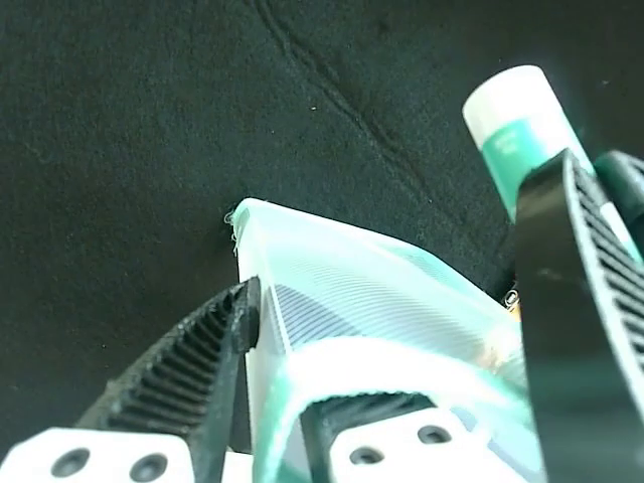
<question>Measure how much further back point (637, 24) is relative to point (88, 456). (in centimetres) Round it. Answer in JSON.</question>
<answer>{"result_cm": 24}</answer>
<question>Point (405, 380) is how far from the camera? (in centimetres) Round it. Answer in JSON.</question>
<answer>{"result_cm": 9}</answer>
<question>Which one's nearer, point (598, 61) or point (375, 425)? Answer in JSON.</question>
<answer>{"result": "point (375, 425)"}</answer>
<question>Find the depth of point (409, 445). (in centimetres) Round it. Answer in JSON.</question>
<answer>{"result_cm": 7}</answer>
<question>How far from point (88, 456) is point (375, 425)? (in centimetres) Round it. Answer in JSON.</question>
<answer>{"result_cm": 5}</answer>
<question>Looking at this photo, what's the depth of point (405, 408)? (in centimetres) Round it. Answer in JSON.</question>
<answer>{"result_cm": 8}</answer>
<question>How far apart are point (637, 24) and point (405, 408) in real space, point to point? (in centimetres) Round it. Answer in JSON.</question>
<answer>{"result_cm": 36}</answer>
